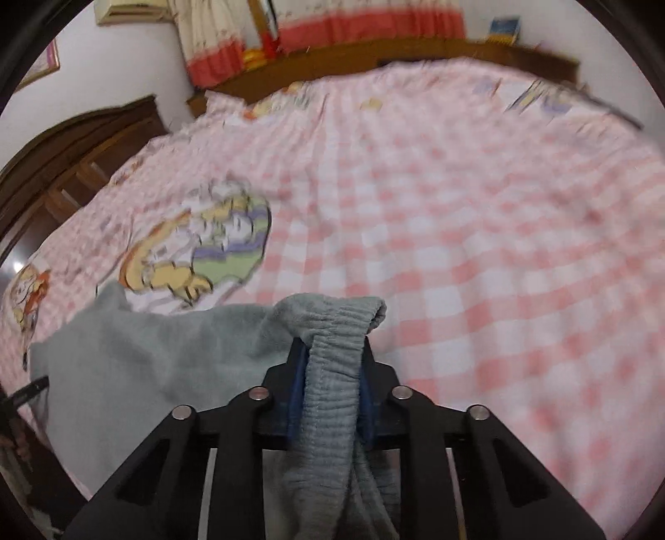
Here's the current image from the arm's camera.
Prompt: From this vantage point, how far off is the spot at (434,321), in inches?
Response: 5.1in.

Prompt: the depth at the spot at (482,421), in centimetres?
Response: 5.9cm.

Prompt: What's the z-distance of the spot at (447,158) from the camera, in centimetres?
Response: 23.5cm.

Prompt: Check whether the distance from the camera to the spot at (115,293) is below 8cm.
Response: No.

